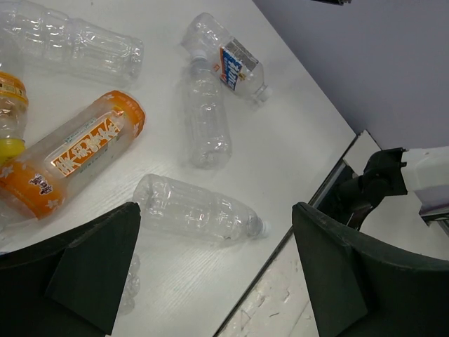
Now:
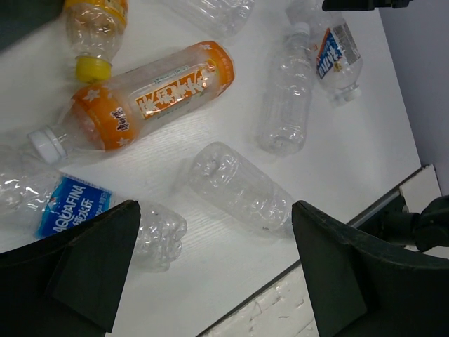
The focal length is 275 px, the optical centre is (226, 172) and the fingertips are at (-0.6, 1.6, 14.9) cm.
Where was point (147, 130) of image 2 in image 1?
[76, 187]
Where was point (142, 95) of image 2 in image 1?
[57, 157]
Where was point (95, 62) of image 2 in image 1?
[6, 142]
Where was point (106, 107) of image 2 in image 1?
[23, 177]
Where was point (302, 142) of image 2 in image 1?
[229, 149]
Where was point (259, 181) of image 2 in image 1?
[197, 196]
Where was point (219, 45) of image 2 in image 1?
[121, 92]
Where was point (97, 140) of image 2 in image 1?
[28, 212]
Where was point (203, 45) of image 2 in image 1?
[106, 96]
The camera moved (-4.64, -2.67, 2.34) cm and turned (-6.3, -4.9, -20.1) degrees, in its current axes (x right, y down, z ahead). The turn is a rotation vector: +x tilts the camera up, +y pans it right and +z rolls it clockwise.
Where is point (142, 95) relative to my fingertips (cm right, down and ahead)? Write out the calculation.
In image 1: (57, 157)
Lens distortion: small
Corrected for the turn = (57, 157) rotated by (6.3, 4.9, 20.1) degrees = (104, 76)
Shift in x = 104 − 142 = -38 px
Pixels from centre = 104 − 226 = -122 px
Depth = (focal length × move right − pixels from centre × move ahead) ÷ shift = (275 × (-4.64) − (-122) × 2.34) ÷ (-38) = (-1276 − (-285.48)) ÷ (-38) = -990.52 ÷ (-38) = 26.1 cm
Right of the camera = (x − centre x) × depth ÷ focal length = (142 − 226) × 26.1 ÷ 275 = -8.0 cm
Down from the camera = (y − centre y) × depth ÷ focal length = (95 − 172) × 26.1 ÷ 275 = -7.3 cm
From the fingertips = (right, down, depth) − fingertips = (-8.0, -7.3, 26.1) − (-0.6, 1.6, 14.9) = (-7.4, -8.9, 11.2) cm
Between the fingers? no
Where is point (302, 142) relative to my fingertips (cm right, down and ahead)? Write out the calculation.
In image 1: (229, 149)
Lens distortion: small
Corrected for the turn = (229, 149) rotated by (6.3, 4.9, 20.1) degrees = (266, 125)
Shift in x = 266 − 302 = -36 px
Pixels from centre = 266 − 226 = 40 px
Depth = (focal length × move right − pixels from centre × move ahead) ÷ shift = (275 × (-4.64) − 40 × 2.34) ÷ (-36) = (-1276 − 93.6) ÷ (-36) = -1369.6 ÷ (-36) = 38.0 cm
Right of the camera = (x − centre x) × depth ÷ focal length = (302 − 226) × 38.0 ÷ 275 = 10.5 cm
Down from the camera = (y − centre y) × depth ÷ focal length = (142 − 172) × 38.0 ÷ 275 = -4.1 cm
From the fingertips = (right, down, depth) − fingertips = (10.5, -4.1, 38.0) − (-0.6, 1.6, 14.9) = (11.1, -5.7, 23.1) cm
Between the fingers? no
